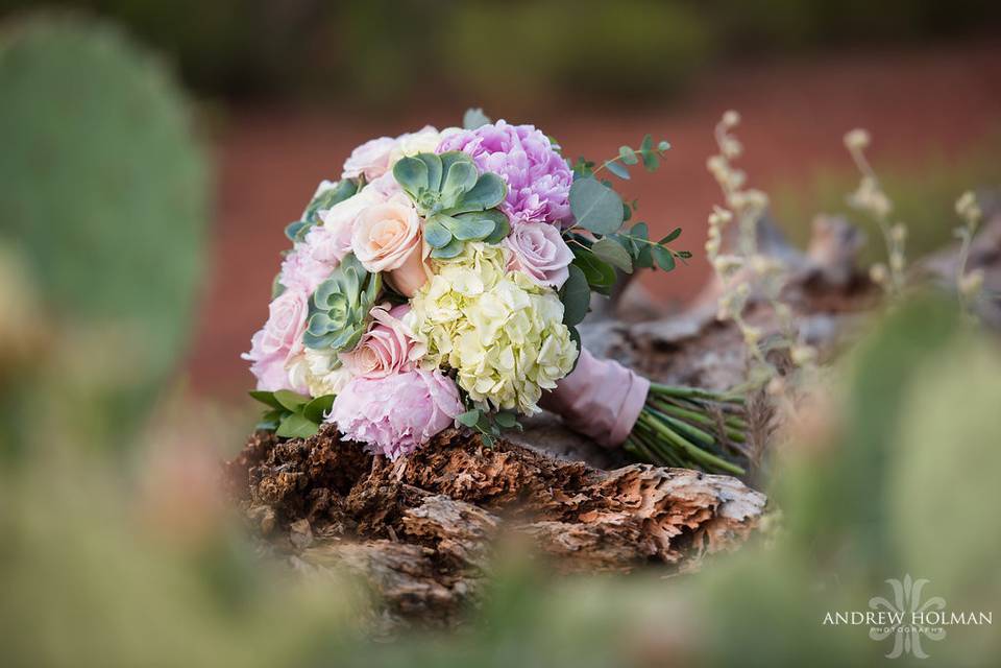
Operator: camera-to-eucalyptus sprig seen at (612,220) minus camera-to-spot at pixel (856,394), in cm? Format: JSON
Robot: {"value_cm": 37.8}
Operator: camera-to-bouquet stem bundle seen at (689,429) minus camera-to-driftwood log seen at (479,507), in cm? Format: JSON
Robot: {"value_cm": 17.1}
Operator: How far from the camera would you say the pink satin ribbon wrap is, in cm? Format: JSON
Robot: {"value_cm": 121.7}
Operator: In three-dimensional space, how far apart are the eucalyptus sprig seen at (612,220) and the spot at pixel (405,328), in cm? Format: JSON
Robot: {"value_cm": 17.5}
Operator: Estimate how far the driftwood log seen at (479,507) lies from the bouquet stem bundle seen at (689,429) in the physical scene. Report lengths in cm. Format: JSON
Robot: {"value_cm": 24.1}
